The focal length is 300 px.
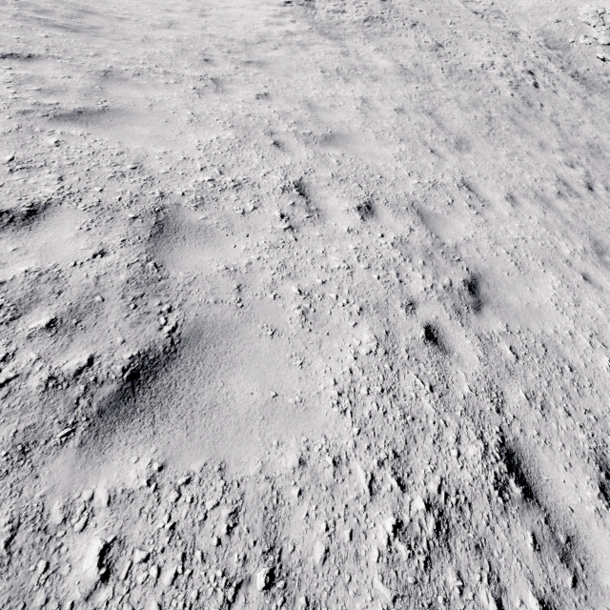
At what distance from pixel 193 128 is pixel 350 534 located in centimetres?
562

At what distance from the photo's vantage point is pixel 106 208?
10.2 ft

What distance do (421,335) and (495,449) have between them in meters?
1.21

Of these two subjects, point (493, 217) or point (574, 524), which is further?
point (493, 217)

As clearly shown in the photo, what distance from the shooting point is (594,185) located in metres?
9.01

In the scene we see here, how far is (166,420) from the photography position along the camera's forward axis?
2014mm

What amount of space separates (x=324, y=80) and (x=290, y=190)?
21.2 ft

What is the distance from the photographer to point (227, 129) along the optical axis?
520cm

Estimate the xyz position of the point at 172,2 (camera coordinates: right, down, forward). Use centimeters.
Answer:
(-444, -1018, 1026)

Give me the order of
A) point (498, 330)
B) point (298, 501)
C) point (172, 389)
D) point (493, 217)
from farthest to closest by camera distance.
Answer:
1. point (493, 217)
2. point (498, 330)
3. point (172, 389)
4. point (298, 501)

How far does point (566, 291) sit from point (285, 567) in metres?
5.65

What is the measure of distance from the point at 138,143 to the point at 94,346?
10.6 ft

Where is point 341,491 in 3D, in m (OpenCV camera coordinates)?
(0.25, 1.28, 2.09)

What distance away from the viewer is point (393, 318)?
132 inches

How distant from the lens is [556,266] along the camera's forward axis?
534cm

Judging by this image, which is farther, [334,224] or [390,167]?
[390,167]

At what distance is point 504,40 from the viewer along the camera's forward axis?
784 inches

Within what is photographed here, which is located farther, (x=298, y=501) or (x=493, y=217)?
(x=493, y=217)

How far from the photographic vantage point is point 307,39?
11047 millimetres

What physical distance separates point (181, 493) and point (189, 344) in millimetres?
1032

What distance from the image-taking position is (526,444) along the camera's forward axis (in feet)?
9.24

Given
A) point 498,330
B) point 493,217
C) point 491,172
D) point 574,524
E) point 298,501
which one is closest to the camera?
point 298,501

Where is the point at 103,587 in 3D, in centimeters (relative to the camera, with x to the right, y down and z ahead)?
(-96, 135, 146)
